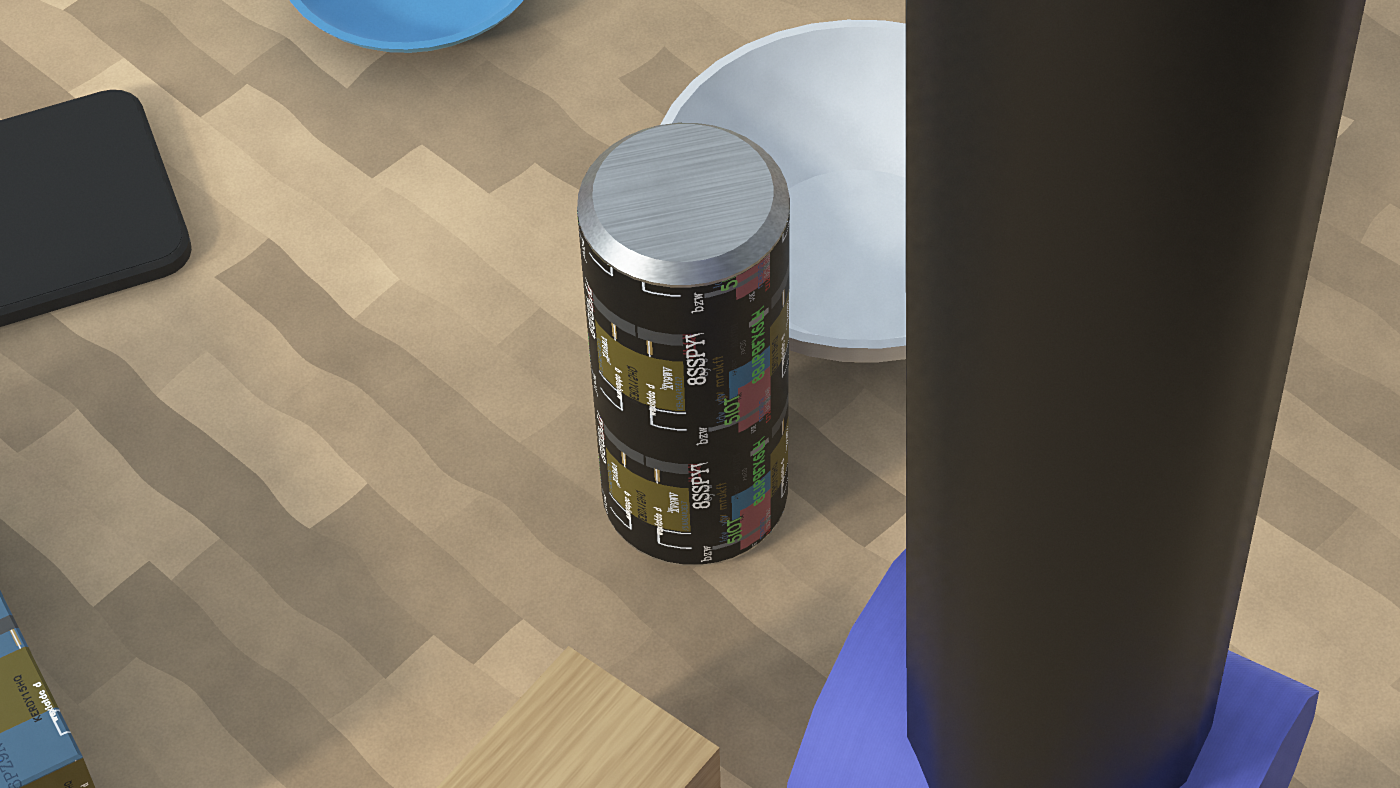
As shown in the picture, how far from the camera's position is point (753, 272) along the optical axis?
2.257ft

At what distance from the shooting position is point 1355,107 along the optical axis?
0.885 meters

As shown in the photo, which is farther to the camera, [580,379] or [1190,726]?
[580,379]

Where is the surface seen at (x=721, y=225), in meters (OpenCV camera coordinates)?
(0.005, -0.041, 0.688)

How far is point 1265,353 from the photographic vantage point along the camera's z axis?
400 millimetres

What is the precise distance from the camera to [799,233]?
0.854 metres

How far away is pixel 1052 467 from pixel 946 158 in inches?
2.54

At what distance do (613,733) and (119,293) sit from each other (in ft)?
0.805

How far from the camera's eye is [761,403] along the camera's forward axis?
0.735 m

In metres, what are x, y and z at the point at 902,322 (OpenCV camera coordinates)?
(0.060, -0.021, 0.833)

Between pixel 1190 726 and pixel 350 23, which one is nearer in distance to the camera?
pixel 1190 726

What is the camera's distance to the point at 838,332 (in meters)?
0.831

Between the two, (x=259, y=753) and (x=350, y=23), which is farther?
(x=350, y=23)

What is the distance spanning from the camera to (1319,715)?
755 mm

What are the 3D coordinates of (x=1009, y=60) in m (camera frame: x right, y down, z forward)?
(0.037, -0.040, 0.339)

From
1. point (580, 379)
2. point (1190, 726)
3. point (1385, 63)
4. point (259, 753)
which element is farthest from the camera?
point (1385, 63)

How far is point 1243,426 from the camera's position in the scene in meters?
0.415

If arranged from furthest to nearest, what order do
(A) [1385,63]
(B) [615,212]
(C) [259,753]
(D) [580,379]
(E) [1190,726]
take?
(A) [1385,63] > (D) [580,379] > (C) [259,753] > (B) [615,212] > (E) [1190,726]

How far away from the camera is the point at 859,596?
30.74 inches

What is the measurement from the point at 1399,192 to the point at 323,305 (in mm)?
332

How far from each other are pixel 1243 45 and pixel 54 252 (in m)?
0.582

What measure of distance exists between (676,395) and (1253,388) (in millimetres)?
324

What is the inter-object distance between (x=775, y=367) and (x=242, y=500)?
17.3 centimetres
